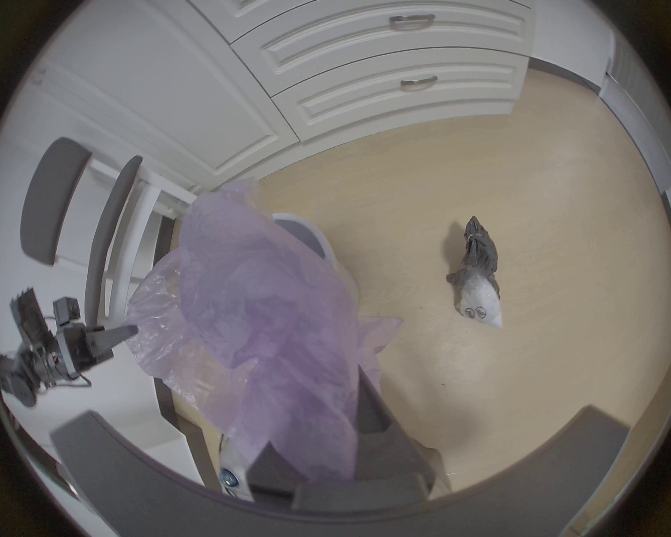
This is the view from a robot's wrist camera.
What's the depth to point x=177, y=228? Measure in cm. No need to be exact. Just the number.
87
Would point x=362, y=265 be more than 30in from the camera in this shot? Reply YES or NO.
NO
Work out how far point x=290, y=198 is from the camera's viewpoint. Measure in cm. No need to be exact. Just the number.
59
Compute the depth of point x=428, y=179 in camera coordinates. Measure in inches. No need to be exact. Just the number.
17
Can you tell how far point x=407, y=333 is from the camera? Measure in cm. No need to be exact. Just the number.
39
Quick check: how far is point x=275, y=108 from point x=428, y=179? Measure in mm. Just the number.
473
